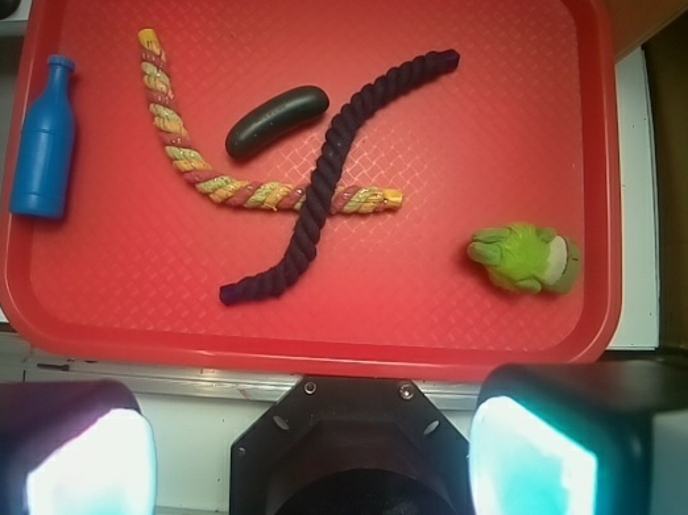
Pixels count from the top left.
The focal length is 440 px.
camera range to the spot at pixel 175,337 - 10.3 inches.
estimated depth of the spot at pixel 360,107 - 11.0 inches.
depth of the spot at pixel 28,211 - 9.3 inches.
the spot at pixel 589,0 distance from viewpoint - 11.5 inches.
